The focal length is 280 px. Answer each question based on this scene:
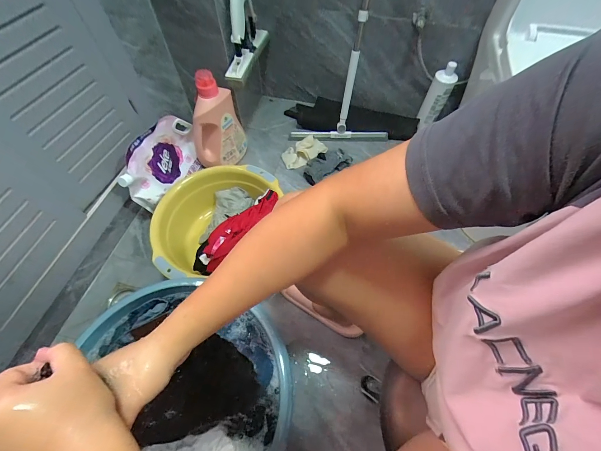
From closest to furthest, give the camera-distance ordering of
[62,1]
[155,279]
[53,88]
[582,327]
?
1. [582,327]
2. [62,1]
3. [53,88]
4. [155,279]

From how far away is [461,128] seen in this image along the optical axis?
0.667ft

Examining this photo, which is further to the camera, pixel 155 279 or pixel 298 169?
pixel 298 169

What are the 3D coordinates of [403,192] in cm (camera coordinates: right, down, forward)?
(8.8, -2.8, 23.6)

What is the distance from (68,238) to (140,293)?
0.31 meters

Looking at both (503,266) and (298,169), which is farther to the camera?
(298,169)

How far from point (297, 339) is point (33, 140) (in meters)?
0.79

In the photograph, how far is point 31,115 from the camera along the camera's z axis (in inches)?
24.85

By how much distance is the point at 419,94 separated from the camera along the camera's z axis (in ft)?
3.90

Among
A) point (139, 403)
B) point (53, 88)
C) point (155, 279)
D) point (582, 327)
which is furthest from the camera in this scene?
point (155, 279)

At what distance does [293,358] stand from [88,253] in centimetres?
66.1

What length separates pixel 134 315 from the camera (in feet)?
2.06

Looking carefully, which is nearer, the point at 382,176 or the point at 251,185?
the point at 382,176

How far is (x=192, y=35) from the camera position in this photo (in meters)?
0.93

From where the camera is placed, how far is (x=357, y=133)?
3.578 ft

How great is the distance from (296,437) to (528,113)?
718mm

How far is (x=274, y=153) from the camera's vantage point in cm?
107.5

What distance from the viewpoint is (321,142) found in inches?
44.06

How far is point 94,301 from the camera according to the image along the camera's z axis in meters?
0.83

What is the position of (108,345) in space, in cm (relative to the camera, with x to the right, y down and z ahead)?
(-42.6, 26.7, 61.3)

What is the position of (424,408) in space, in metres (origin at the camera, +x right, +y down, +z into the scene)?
(0.203, 0.298, 0.449)

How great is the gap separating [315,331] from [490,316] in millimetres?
575

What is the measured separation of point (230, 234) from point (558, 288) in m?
0.61
